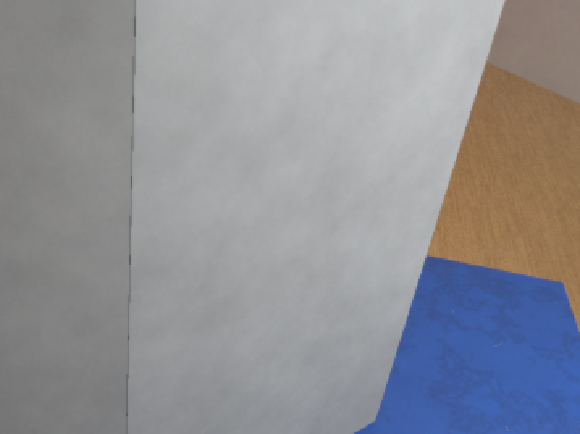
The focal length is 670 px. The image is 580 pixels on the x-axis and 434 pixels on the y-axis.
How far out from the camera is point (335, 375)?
0.634 metres

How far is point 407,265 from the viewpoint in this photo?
2.021 ft

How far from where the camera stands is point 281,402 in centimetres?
59.5

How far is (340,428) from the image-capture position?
27.59 inches

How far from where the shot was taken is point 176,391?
0.487 meters

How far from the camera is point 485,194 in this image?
278.8 centimetres

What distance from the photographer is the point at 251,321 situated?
0.503 metres

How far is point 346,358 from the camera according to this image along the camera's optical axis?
632 millimetres

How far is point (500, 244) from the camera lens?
2479 mm

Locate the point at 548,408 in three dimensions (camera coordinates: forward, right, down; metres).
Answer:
(0.804, 0.301, 0.224)
